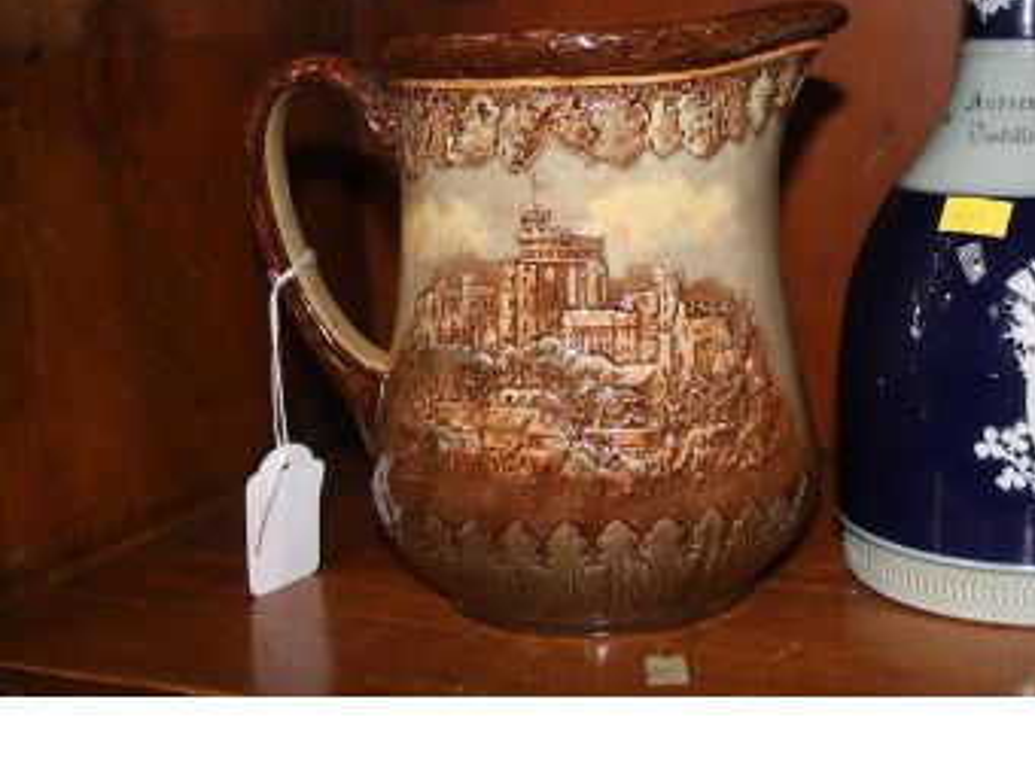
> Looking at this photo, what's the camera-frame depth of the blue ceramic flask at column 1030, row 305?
68.4 centimeters.
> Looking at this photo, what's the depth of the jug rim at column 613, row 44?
65.6 centimeters.
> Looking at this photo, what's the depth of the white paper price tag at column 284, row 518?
74.9 centimeters.
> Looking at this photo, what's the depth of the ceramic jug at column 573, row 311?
67.0 centimeters.
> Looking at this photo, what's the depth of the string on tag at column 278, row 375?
76.1 centimeters.
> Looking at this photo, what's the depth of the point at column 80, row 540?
75.5 centimeters.
